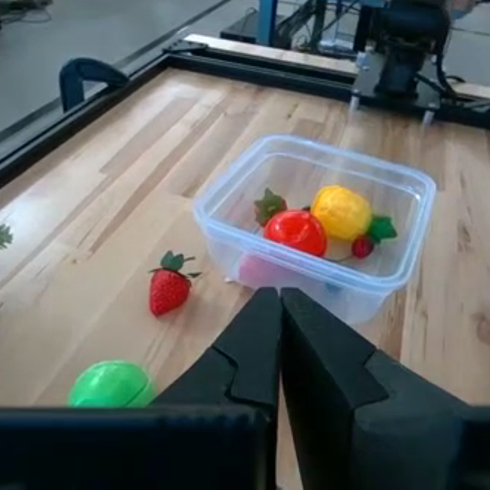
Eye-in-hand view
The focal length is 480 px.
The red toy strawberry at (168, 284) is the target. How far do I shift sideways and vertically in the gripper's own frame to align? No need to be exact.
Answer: left: 7 centimeters, then down: 11 centimeters
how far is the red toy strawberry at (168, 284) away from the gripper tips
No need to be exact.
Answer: about 26 centimeters
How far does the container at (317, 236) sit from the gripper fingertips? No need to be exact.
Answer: about 29 centimeters
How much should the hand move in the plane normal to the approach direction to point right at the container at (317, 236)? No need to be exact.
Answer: right: 5 centimeters, then down: 8 centimeters
